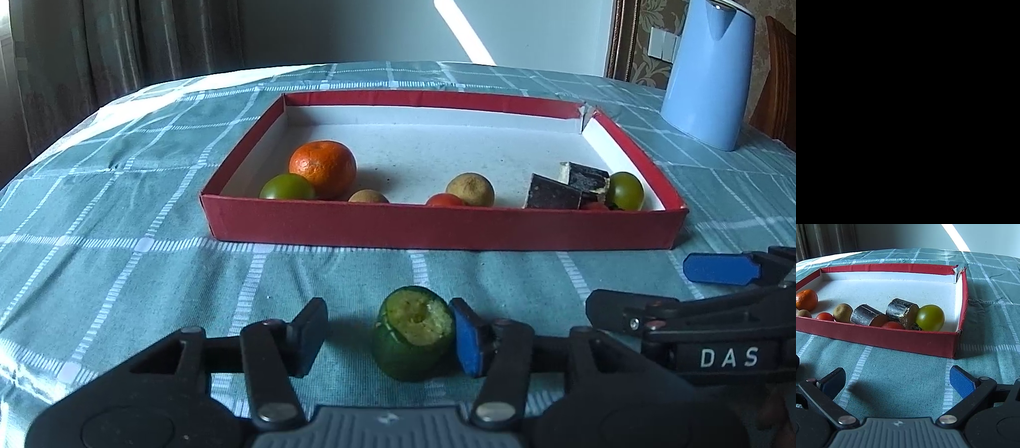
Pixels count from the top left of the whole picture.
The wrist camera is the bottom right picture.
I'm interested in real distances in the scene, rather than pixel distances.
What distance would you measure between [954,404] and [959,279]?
0.230 m

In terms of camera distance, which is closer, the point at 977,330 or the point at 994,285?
the point at 977,330

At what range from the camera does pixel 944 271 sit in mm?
299

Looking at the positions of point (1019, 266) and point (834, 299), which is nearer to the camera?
point (834, 299)

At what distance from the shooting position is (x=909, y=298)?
272 mm

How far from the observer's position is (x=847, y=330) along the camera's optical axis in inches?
7.16

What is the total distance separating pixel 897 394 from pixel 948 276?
0.781ft

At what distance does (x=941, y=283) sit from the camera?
0.994 ft

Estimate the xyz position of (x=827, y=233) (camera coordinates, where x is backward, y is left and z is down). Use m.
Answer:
(-0.967, 0.568, -0.729)

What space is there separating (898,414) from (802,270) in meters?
0.581

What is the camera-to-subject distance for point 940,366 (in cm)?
16.9

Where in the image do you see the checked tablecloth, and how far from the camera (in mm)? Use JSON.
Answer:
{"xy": [1014, 359], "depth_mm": 164}

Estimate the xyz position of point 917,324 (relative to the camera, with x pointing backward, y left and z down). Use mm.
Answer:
(-195, -11, -13)

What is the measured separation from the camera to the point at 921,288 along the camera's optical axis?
29.6cm

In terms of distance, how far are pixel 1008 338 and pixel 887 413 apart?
16.5 cm

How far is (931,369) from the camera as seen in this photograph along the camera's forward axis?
167 millimetres

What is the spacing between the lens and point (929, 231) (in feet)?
3.115

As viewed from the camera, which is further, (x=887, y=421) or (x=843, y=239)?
(x=843, y=239)
